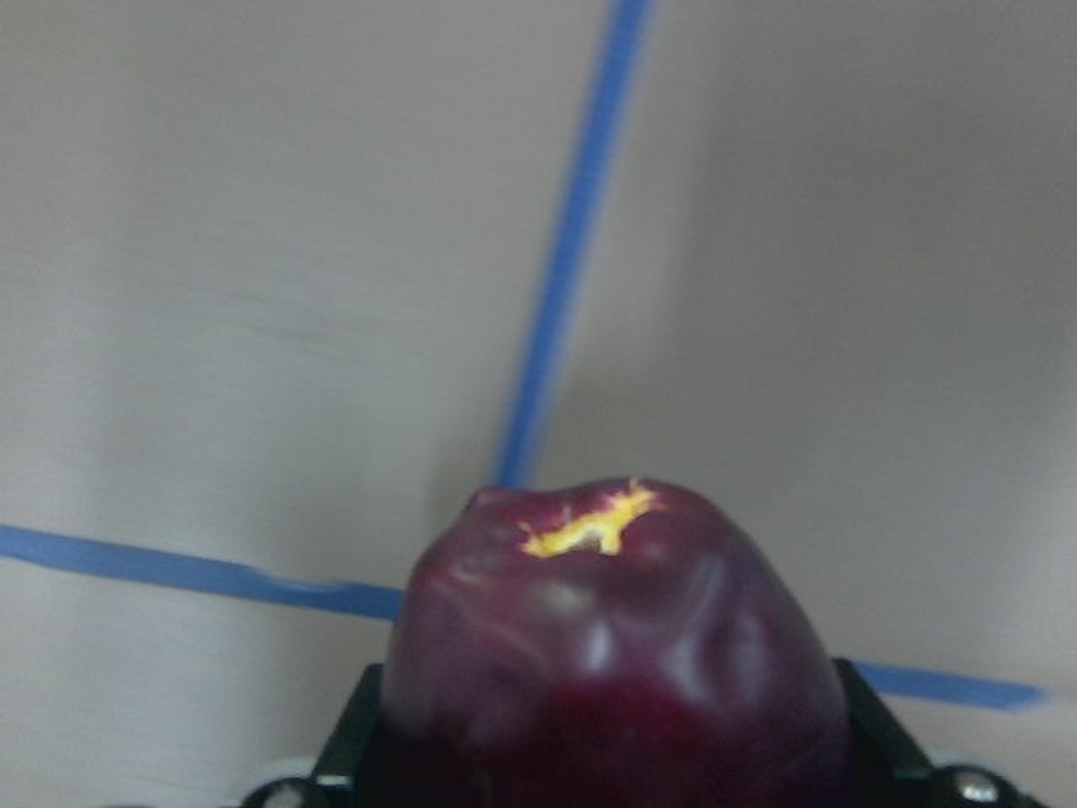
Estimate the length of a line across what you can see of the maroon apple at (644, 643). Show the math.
Real size ≈ 8.6 cm
Edge pixels: (391, 643), (820, 643)
Apparent size = 820 − 391 = 429 px
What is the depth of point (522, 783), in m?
0.128
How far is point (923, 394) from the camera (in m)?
0.230
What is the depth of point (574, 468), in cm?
22.2
